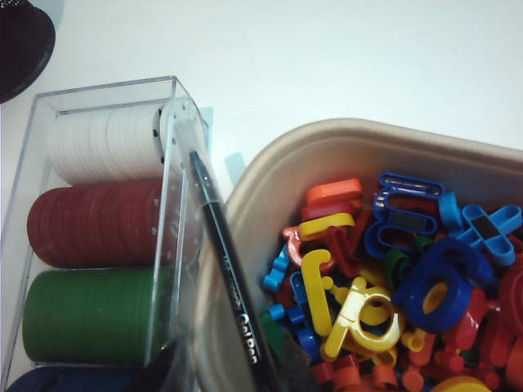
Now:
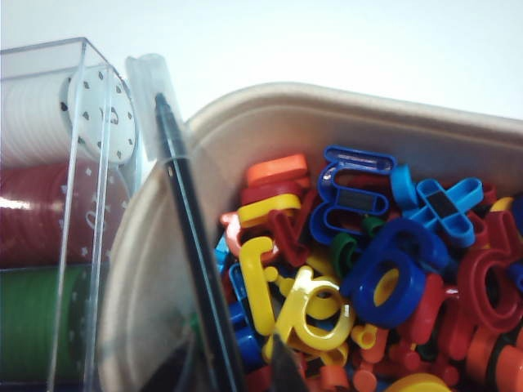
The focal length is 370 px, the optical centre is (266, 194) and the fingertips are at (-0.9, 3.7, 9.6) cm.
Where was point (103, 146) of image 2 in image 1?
[185, 166]
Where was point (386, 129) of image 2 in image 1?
[436, 160]
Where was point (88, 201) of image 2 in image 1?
[172, 213]
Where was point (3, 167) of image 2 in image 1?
[98, 180]
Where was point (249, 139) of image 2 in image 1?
[312, 164]
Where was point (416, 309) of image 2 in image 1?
[461, 319]
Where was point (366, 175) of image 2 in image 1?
[416, 199]
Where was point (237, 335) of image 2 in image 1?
[299, 334]
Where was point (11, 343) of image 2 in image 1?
[111, 328]
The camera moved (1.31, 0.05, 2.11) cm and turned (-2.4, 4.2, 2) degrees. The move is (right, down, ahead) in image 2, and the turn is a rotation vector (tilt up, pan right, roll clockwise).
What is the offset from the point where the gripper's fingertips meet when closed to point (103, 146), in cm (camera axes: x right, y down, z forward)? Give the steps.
Same point in image 1: (185, 166)
Lens distortion: small
With the camera's turn undone = (185, 166) rotated by (2.4, -4.2, -2) degrees = (154, 153)
Parallax in x = 154 − 103 = 51 px
Pixels from centre = 154 − 266 = -112 px
Depth = (focal length × move right − pixels from centre × move ahead) ÷ parallax = (370 × 1.31 − (-112) × 2.11) ÷ 51 = (484.7 − (-236.32)) ÷ 51 = 721.02 ÷ 51 = 14.1 cm
Right of the camera = (x − centre x) × depth ÷ focal length = (103 − 266) × 14.1 ÷ 370 = -6.2 cm
Down from the camera = (y − centre y) × depth ÷ focal length = (146 − 194) × 14.1 ÷ 370 = -1.8 cm
From the fingertips = (right, down, depth) − fingertips = (-6.2, -1.8, 14.1) − (-0.9, 3.7, 9.6) = (-5.3, -5.5, 4.5) cm
If I closed now, would that point be between the fingertips? no
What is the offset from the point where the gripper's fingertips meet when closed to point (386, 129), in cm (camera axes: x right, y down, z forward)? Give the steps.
Same point in image 1: (436, 160)
Lens distortion: small
With the camera's turn undone = (436, 160) rotated by (2.4, -4.2, -2) degrees = (403, 140)
Parallax in x = 403 − 386 = 17 px
Pixels from centre = 403 − 266 = 137 px
Depth = (focal length × move right − pixels from centre × move ahead) ÷ parallax = (370 × 1.31 − 137 × 2.11) ÷ 17 = (484.7 − 289.07) ÷ 17 = 195.63 ÷ 17 = 11.5 cm
Right of the camera = (x − centre x) × depth ÷ focal length = (386 − 266) × 11.5 ÷ 370 = 3.7 cm
Down from the camera = (y − centre y) × depth ÷ focal length = (129 − 194) × 11.5 ÷ 370 = -2.0 cm
From the fingertips = (right, down, depth) − fingertips = (3.7, -2.0, 11.5) − (-0.9, 3.7, 9.6) = (4.6, -5.7, 1.9) cm
If I closed now, would that point be between the fingertips? no
